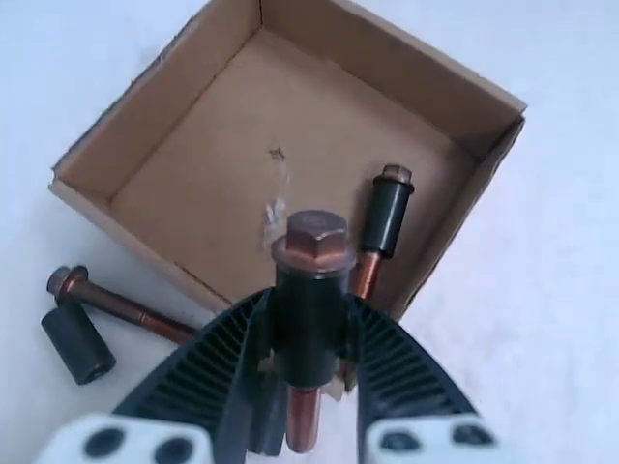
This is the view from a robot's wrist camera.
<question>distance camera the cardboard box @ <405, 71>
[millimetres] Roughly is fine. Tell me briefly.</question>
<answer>Estimated at 222 millimetres.</answer>
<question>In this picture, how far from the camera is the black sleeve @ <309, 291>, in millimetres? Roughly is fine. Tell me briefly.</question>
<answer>Roughly 107 millimetres from the viewpoint.</answer>
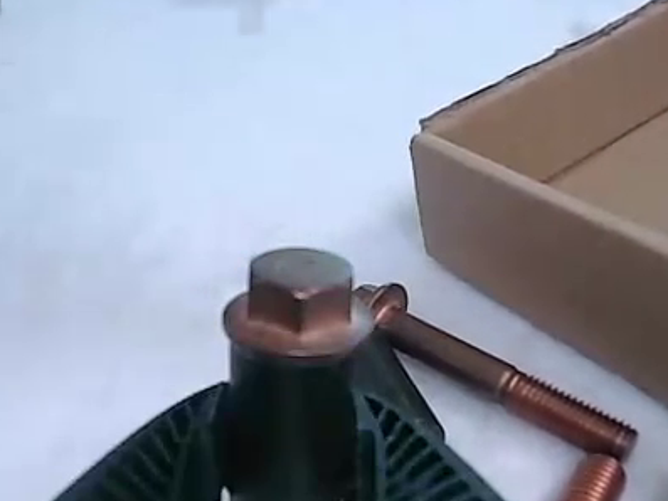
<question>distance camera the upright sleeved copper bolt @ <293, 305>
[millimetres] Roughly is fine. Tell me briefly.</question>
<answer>Estimated at 98 millimetres.</answer>
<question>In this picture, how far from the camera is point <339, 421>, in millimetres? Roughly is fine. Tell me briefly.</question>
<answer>Roughly 109 millimetres from the viewpoint.</answer>
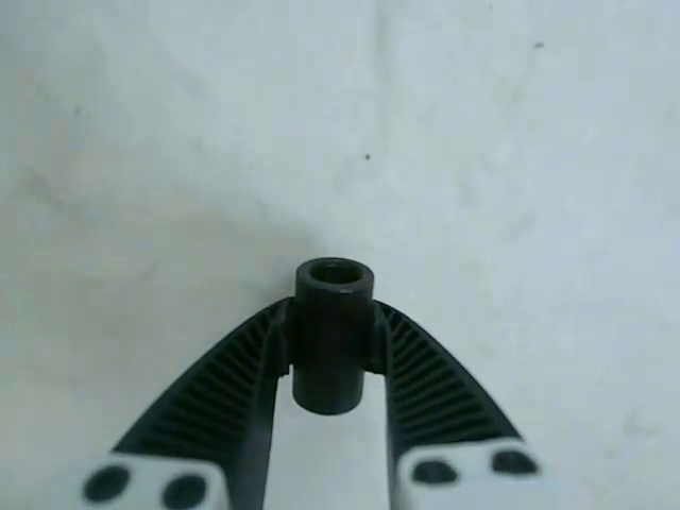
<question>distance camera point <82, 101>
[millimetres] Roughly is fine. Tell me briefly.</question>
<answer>Estimated at 142 millimetres.</answer>
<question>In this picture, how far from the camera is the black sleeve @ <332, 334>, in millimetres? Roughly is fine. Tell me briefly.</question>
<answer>Roughly 122 millimetres from the viewpoint.</answer>
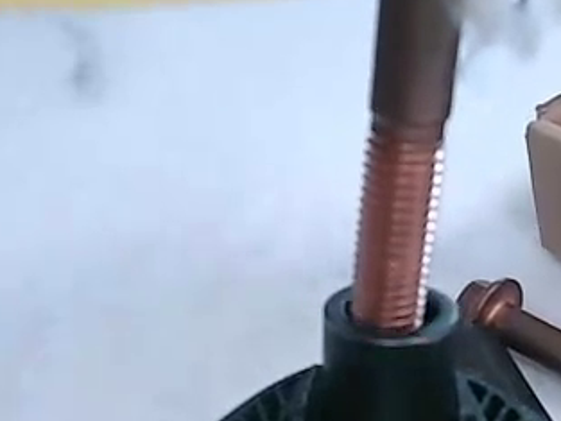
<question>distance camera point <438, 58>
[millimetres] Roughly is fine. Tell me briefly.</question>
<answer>Estimated at 88 millimetres.</answer>
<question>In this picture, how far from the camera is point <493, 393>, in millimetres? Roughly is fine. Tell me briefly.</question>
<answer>Roughly 111 millimetres from the viewpoint.</answer>
